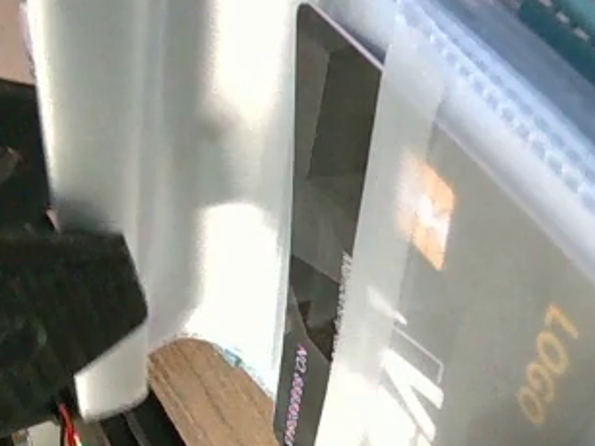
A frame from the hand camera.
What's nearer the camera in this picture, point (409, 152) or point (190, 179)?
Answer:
Point (409, 152) is closest.
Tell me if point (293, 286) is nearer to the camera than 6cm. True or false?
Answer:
False
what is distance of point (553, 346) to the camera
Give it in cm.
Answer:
Maybe 6.5cm.
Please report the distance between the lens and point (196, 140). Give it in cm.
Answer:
Somewhere near 11.1cm.
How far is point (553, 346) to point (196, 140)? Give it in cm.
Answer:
Approximately 6.3cm.
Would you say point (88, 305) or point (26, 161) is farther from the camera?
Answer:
Farther: point (26, 161)
